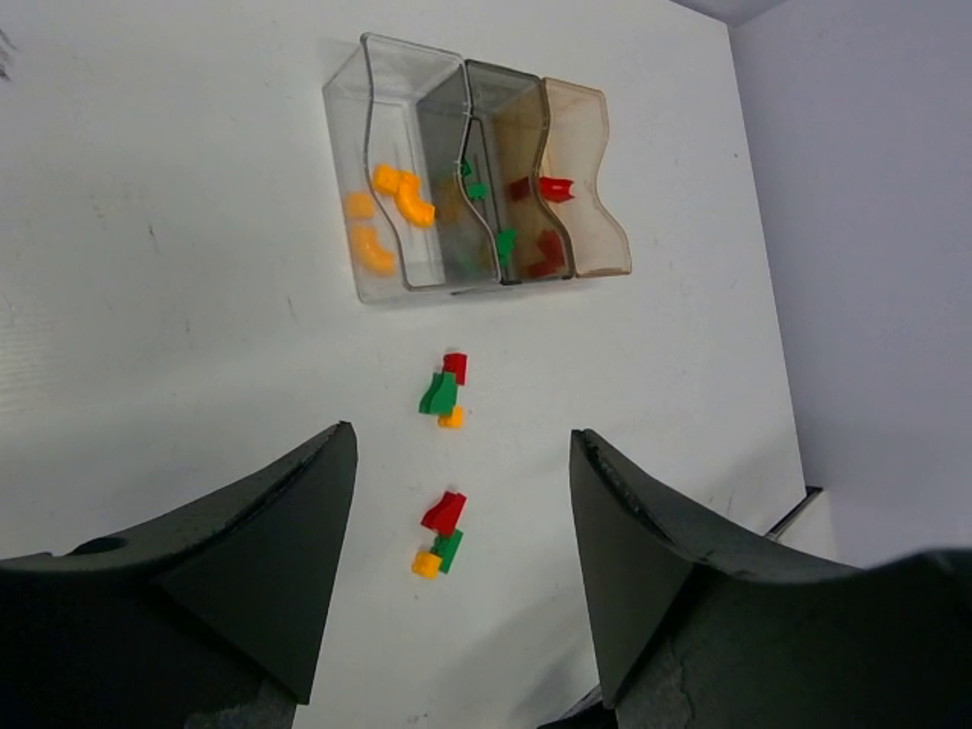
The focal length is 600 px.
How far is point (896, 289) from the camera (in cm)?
78.5
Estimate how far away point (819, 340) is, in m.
0.869
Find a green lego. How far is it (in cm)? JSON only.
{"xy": [447, 545], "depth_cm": 42.9}
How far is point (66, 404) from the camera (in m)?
0.298
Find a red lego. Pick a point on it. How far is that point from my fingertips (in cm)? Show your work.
Where the fingertips would meet: at (460, 439), depth ≈ 14.9 cm
Red lego: at (444, 515), depth ≈ 43.0 cm
Ahead = object depth − fingertip depth = 43.0 − 14.9 = 28.1 cm
Right of the fingertips ≈ -2.3 cm
Down from the fingertips ≈ 8.9 cm
Total distance = √(ahead² + right² + down²) = √(28.1² + (-2.3)² + 8.9²) = 29.6 cm
